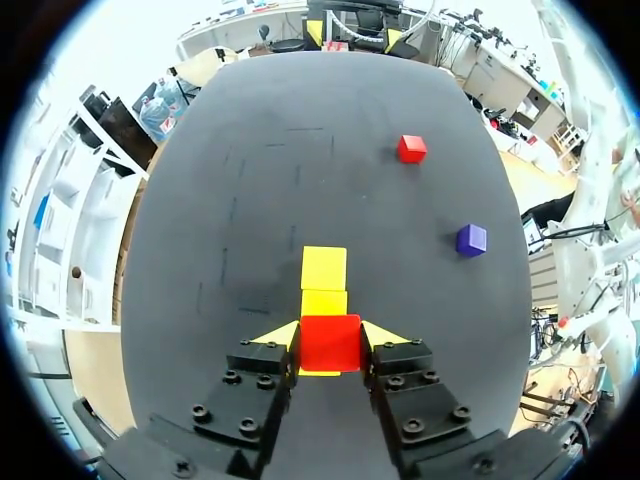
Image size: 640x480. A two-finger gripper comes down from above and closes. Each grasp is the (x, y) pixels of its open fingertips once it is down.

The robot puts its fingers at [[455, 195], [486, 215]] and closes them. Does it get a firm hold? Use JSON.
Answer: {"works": false, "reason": "misses"}

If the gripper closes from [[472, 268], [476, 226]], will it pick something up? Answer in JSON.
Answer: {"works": true}

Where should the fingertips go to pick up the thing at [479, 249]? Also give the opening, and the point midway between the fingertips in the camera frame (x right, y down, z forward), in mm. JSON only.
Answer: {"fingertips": [[462, 267], [471, 220]], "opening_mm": 72, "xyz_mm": [183, -2, 236]}

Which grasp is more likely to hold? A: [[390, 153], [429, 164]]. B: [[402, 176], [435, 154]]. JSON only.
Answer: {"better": "A", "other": "slips"}

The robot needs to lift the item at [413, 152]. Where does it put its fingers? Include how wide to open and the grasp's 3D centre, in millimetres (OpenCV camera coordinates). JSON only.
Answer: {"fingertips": [[386, 139], [433, 165]], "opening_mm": 81, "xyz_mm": [121, -138, 276]}

